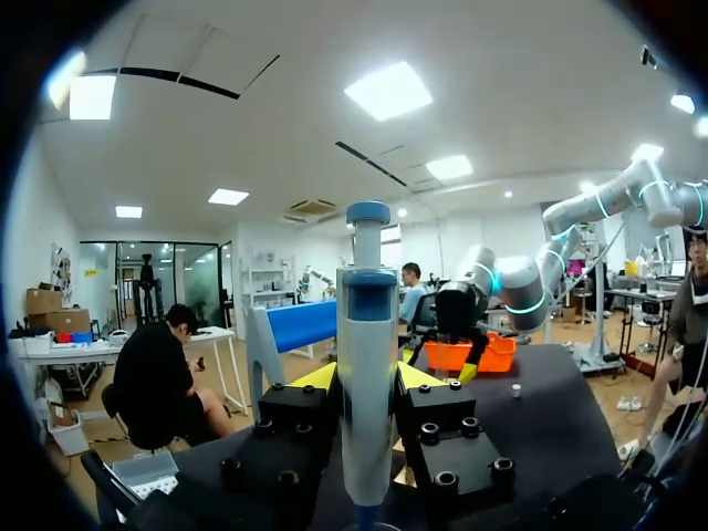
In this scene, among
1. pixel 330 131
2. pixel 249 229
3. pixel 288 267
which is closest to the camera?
pixel 330 131

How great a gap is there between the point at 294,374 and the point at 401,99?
311.8cm

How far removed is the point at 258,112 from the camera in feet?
5.247

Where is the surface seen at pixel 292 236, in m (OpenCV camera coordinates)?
(-1.773, -0.989, 5.503)

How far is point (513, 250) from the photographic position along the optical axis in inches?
178.70

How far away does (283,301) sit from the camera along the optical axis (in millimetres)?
4938

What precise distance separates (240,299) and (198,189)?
2.523m

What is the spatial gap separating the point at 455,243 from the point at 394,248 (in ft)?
5.328

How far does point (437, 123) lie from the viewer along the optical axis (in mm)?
2024

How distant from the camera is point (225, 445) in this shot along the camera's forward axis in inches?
11.93

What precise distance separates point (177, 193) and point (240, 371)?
2.872 meters

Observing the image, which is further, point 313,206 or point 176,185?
point 313,206

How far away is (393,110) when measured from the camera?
5.718ft

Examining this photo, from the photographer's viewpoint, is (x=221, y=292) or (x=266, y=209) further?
(x=221, y=292)

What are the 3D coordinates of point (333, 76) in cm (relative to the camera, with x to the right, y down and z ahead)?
(-25.0, -157.8, 134.1)

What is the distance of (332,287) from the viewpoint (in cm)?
309.2

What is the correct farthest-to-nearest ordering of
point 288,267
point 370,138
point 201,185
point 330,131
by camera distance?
point 288,267
point 201,185
point 370,138
point 330,131

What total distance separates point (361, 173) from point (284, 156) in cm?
115.4

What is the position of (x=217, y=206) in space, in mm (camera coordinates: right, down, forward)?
(-2695, -1284, 3535)

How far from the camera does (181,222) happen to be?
3.891 metres

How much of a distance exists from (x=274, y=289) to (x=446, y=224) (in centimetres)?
426.9

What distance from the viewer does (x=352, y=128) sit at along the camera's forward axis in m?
2.110

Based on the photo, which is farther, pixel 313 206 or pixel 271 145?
pixel 313 206
